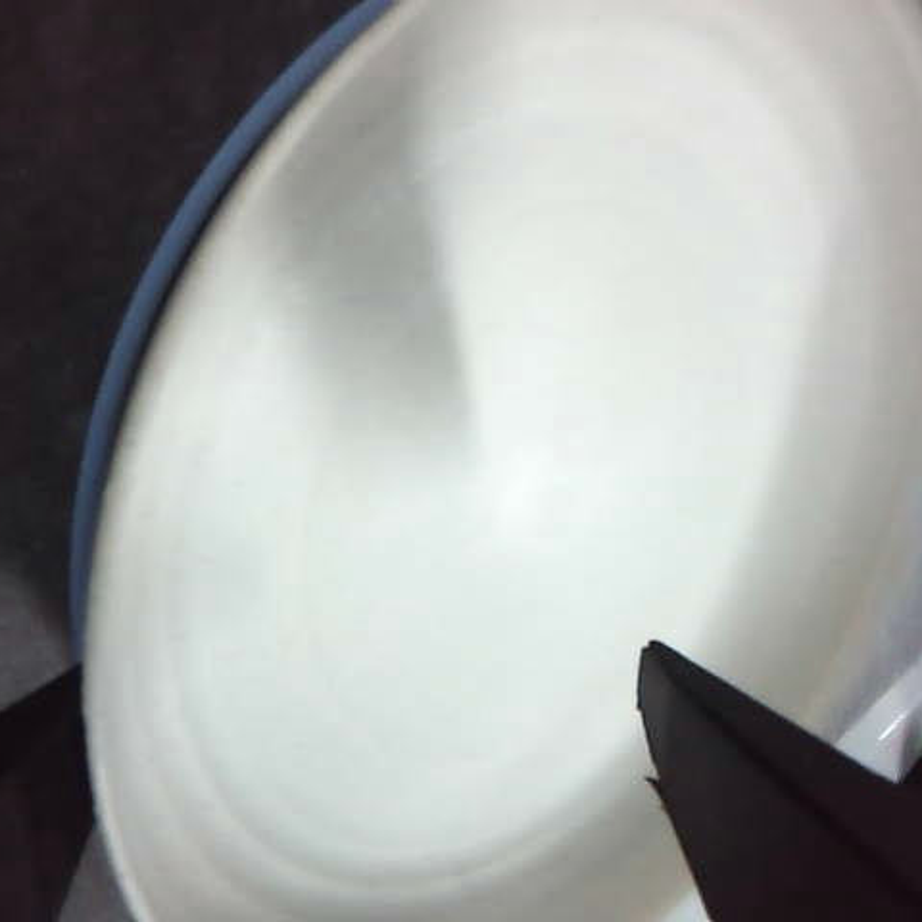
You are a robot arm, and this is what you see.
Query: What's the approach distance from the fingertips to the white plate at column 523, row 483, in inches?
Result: 2.2 in
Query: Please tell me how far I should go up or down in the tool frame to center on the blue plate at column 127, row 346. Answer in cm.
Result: up 4.1 cm
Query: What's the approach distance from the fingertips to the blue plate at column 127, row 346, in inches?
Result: 1.1 in
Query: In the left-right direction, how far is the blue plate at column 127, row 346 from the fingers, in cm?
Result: left 4.0 cm
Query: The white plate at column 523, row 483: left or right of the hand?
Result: right
